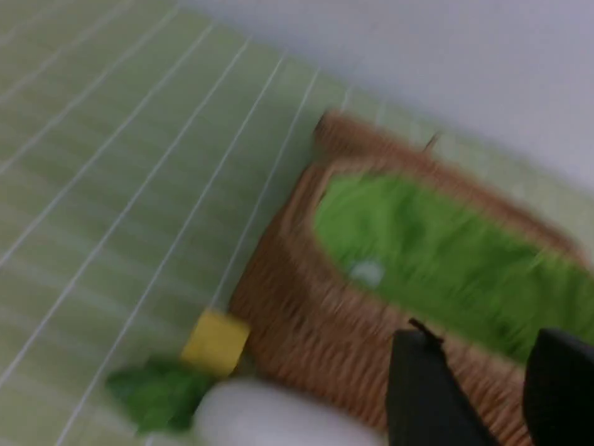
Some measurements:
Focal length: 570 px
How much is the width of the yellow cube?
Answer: 0.03 m
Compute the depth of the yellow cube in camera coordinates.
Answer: 0.36 m
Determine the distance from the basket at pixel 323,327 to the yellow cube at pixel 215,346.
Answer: 0.07 m
